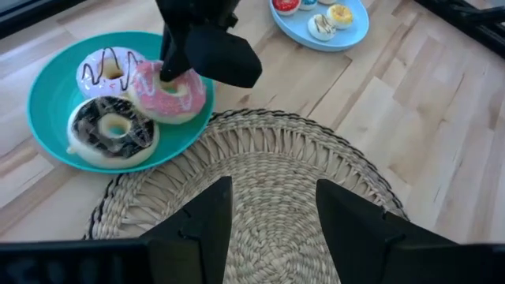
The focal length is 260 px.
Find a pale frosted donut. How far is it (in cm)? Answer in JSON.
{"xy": [170, 102], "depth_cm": 28.4}
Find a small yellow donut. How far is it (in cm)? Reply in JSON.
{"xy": [339, 13], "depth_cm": 43.9}
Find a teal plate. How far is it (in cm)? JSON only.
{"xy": [57, 97], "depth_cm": 29.9}
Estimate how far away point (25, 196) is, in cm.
25.9
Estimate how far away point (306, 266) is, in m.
0.29
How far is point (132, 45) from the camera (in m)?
0.35
